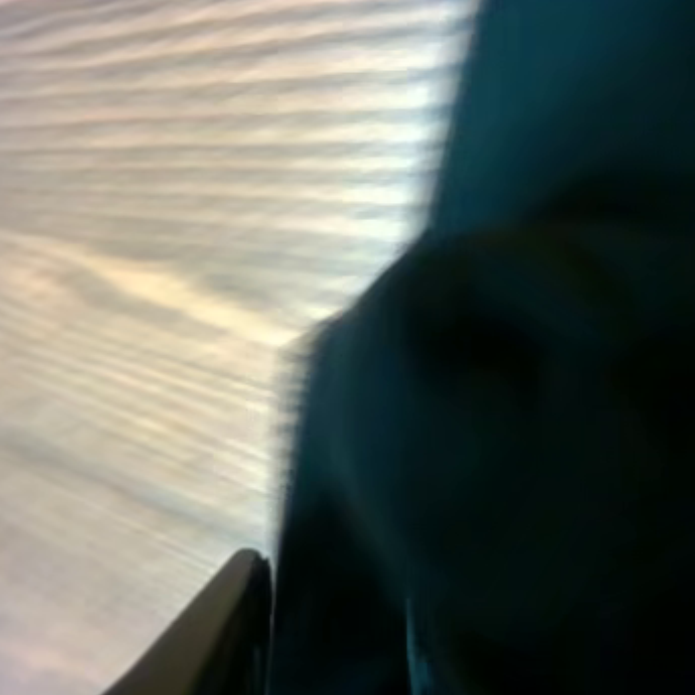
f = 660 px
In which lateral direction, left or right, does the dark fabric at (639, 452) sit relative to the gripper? right
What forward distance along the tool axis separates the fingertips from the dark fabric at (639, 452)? 0.043 m
